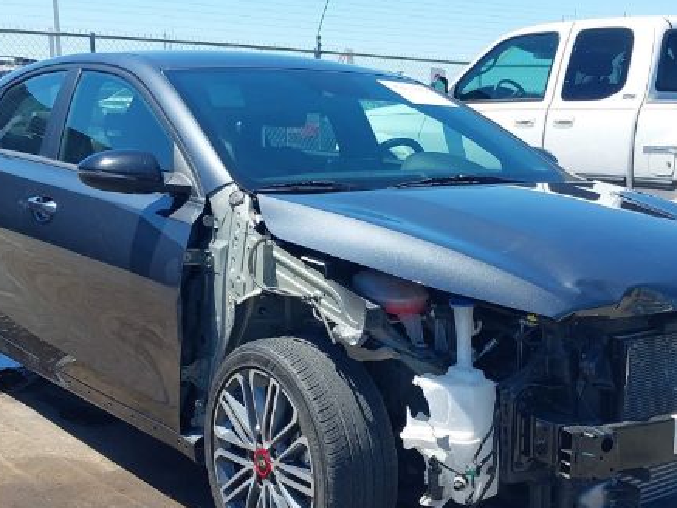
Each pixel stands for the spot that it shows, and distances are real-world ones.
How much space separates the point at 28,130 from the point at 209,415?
2.00 metres

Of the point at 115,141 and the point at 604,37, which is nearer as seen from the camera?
the point at 115,141

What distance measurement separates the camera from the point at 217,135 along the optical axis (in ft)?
13.6

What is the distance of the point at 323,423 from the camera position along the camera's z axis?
133 inches

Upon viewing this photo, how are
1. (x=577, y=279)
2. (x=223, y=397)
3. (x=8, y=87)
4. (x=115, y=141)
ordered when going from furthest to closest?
(x=8, y=87)
(x=115, y=141)
(x=223, y=397)
(x=577, y=279)

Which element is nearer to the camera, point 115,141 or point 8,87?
point 115,141

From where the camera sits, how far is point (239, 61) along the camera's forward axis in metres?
4.79

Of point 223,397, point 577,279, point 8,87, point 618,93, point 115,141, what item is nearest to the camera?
point 577,279

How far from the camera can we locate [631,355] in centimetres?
333

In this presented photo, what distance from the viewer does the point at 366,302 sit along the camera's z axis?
11.2ft

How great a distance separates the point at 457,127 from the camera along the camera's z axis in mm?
4975

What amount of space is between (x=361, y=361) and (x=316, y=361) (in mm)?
161

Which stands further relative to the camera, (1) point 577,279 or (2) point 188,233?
(2) point 188,233

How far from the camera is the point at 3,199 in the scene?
517cm

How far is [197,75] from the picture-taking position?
4511 millimetres

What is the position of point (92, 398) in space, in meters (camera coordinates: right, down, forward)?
(-1.03, 0.60, 4.64)

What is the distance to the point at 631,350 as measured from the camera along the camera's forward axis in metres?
3.32

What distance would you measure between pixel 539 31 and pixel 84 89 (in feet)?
16.2

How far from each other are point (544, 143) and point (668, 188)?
111 cm

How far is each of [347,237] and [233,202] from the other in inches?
21.9

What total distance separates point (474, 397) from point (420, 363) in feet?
0.78

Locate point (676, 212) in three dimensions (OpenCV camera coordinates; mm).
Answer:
(1304, -158, 4318)

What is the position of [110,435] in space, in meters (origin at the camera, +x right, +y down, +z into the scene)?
(-1.07, 0.86, 5.23)
